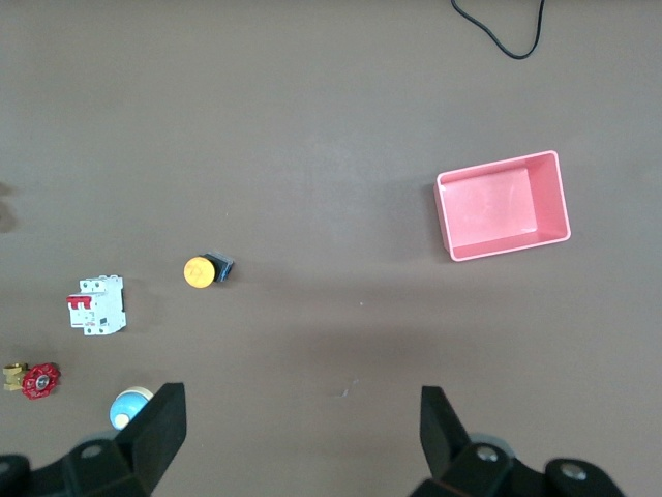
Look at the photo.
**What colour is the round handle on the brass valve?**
The valve's round handle is red.

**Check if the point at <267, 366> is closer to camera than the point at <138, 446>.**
No.

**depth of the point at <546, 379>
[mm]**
It's 560 mm away.

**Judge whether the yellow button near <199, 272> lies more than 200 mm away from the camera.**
Yes.

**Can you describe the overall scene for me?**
Several small items, including electrical and plumbing parts, lie spread out on a plain, flat surface along with an open plastic container. Two dark gripper fingers reach in from the bottom edge, and a cable curves in at the top.

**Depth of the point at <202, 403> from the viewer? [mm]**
It's 596 mm away.

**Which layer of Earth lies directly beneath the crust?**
The mantle

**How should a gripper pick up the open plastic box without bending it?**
Grip one of its side walls gently near the rim and lift it slowly.

